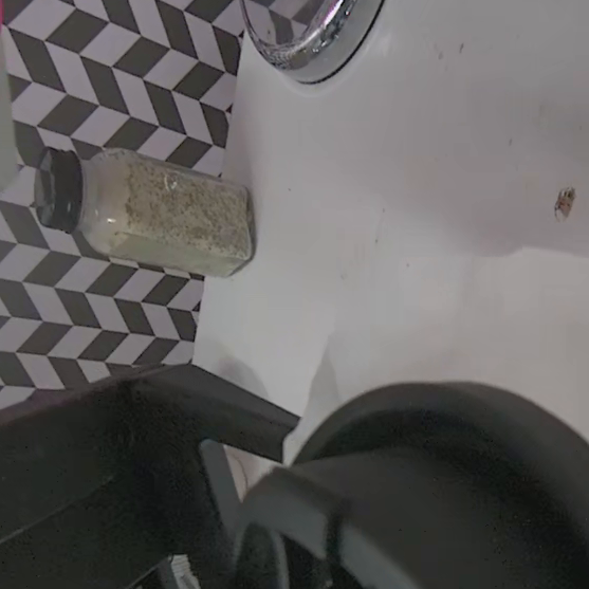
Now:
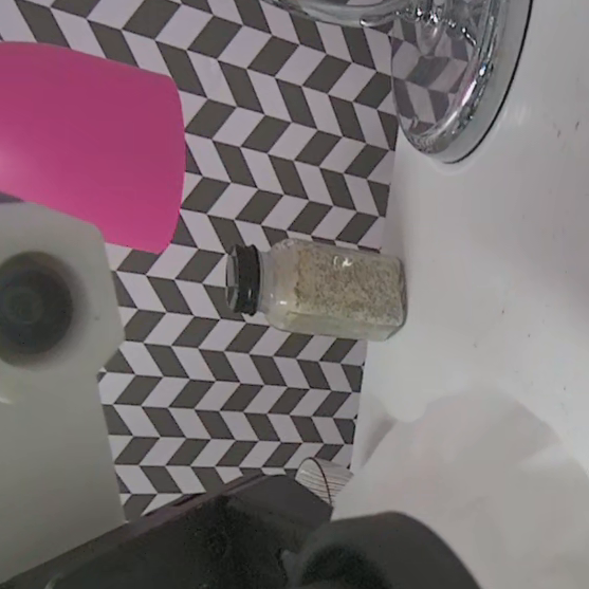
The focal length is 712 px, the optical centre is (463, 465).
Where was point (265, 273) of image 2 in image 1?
[88, 185]
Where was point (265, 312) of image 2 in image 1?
[86, 232]
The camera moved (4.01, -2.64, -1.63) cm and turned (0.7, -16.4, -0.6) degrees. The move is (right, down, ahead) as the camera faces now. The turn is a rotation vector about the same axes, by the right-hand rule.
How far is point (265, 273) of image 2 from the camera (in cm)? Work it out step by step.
In image 1: (88, 185)
Lens distortion: small, but non-square pixels can throw off triangulation
Estimated depth ≈ 46.4 cm
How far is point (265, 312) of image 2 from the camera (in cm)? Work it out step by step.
In image 1: (86, 232)
Lens distortion: small, but non-square pixels can throw off triangulation
Estimated depth ≈ 47.5 cm
